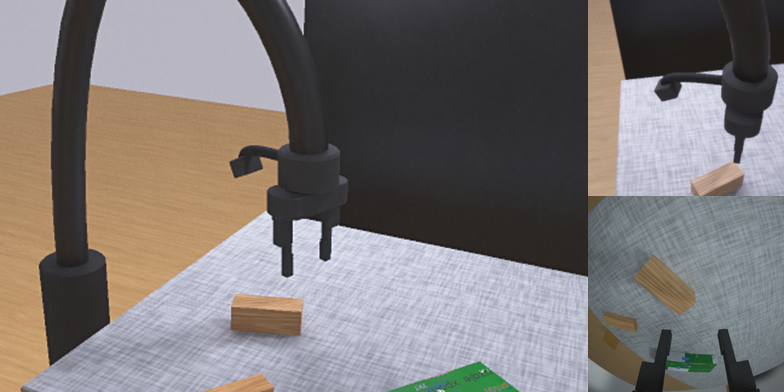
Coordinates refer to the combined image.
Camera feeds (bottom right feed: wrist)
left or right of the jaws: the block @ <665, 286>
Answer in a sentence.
For alignment with the block @ <665, 286>, the direction of travel is left.

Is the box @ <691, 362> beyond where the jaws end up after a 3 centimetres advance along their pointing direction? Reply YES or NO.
YES

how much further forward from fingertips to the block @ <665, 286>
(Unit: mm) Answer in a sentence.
The fingertips would draw even with the block @ <665, 286> after a forward move of 46 millimetres.

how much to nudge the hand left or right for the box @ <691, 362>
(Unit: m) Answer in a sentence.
Compared with the fingertips, the box @ <691, 362> sits off to the side by 0.012 metres to the left.

